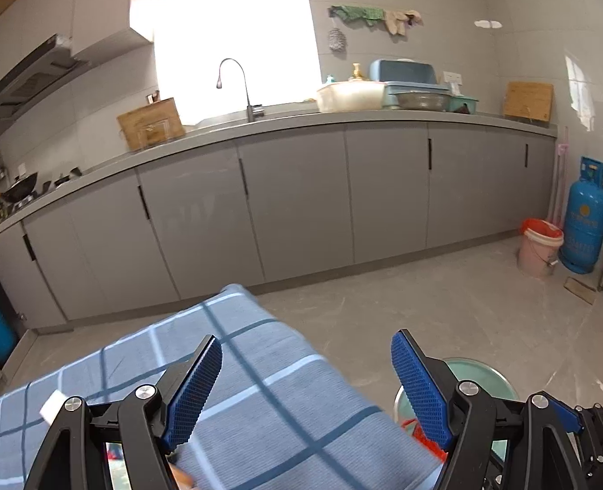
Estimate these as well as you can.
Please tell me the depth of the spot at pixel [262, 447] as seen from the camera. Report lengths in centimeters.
22
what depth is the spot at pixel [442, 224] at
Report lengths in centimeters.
129
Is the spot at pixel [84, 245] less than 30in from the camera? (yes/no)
no
